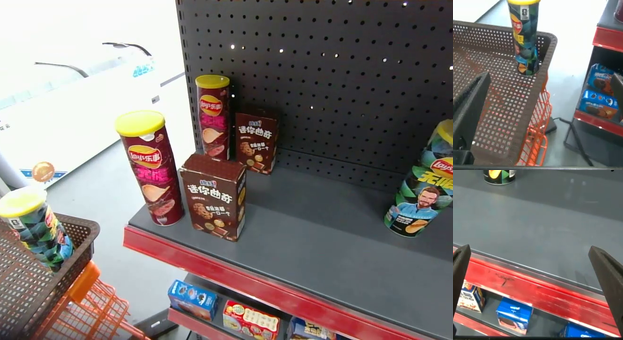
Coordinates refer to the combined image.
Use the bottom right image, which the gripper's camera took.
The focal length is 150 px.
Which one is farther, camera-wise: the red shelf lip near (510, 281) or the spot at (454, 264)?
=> the red shelf lip near (510, 281)
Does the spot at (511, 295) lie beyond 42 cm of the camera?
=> no
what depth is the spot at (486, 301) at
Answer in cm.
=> 52.4 cm
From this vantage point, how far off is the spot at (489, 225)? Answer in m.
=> 0.213 m
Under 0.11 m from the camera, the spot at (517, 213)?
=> no
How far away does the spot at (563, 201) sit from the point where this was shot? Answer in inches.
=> 10.6 in
